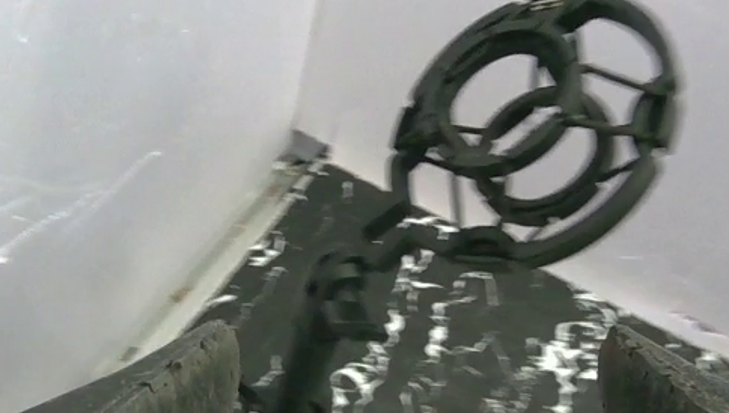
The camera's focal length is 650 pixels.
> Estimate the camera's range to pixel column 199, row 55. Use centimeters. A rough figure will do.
37cm
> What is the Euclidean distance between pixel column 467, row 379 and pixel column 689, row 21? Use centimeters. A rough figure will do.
29cm
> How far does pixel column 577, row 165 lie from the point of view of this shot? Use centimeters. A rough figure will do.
51cm
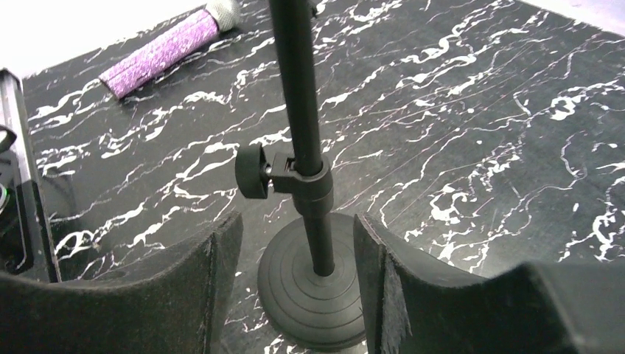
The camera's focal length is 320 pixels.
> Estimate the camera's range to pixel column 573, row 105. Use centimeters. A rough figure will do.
35cm
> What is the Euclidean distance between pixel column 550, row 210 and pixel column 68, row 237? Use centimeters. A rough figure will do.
46cm
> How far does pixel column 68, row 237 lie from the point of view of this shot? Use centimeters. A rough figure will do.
32cm
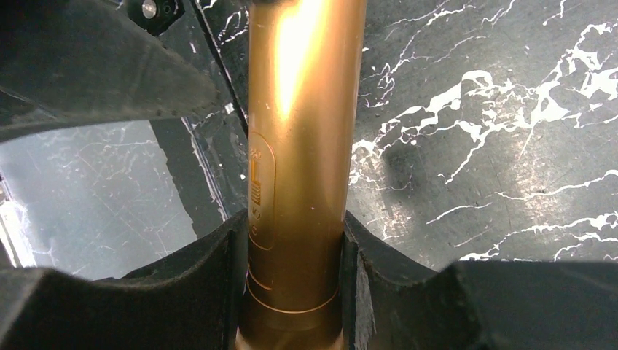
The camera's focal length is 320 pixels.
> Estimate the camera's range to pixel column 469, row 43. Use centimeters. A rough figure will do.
24cm
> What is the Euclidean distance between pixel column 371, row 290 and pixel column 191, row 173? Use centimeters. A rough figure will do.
33cm
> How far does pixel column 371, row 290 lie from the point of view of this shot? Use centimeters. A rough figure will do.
7cm
